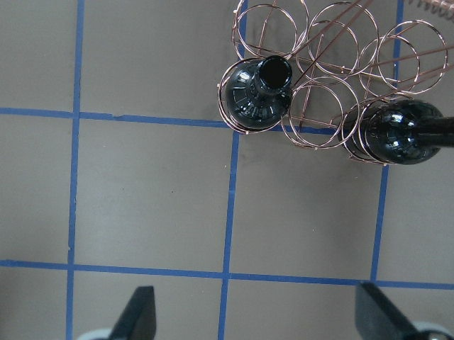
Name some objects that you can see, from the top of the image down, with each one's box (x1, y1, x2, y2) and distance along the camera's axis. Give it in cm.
- dark glass bottle: [226, 56, 292, 130], 30.7 cm
- dark glass bottle: [345, 100, 454, 164], 33.7 cm

